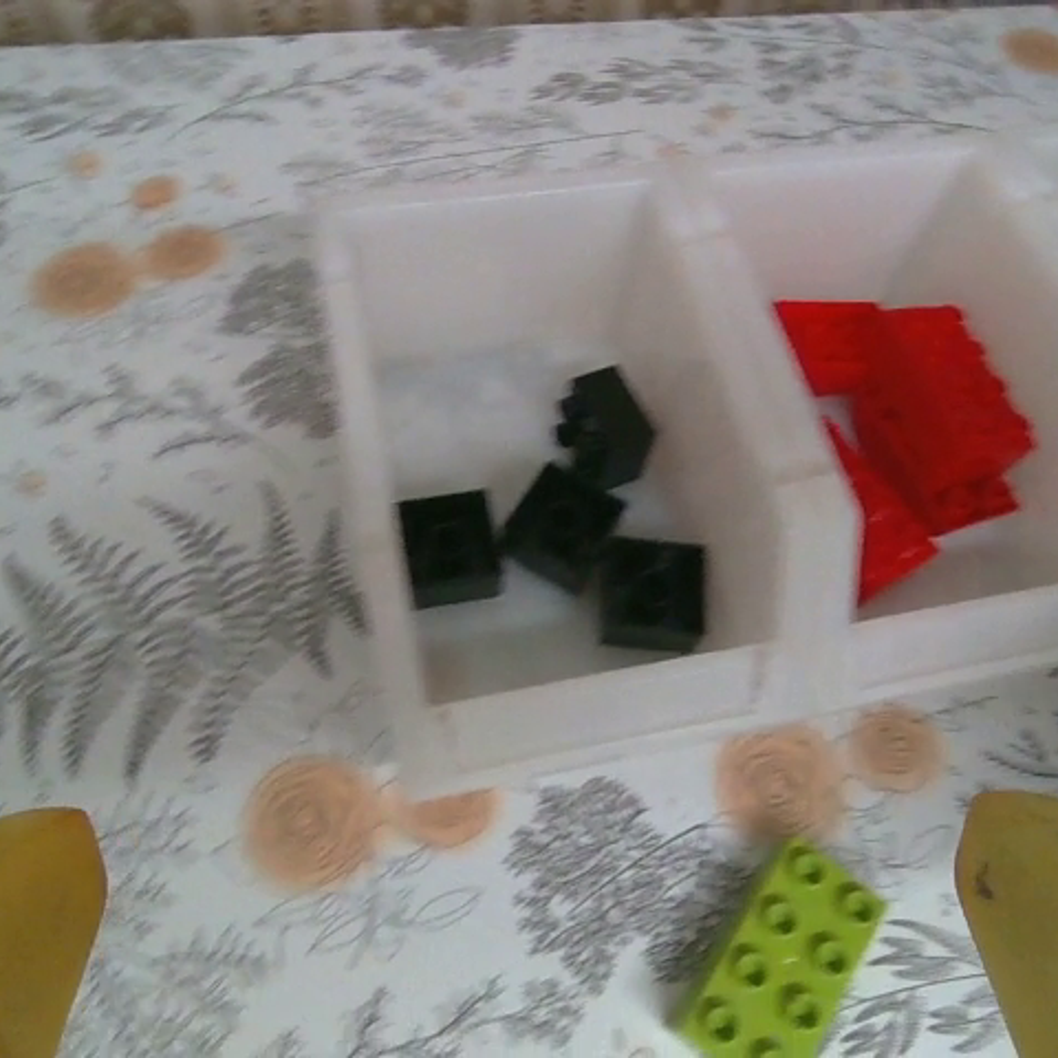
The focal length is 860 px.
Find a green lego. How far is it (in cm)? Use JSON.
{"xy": [781, 953], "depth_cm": 23.3}
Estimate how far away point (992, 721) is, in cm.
28.8
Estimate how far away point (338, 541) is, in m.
0.304
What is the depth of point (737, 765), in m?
0.276
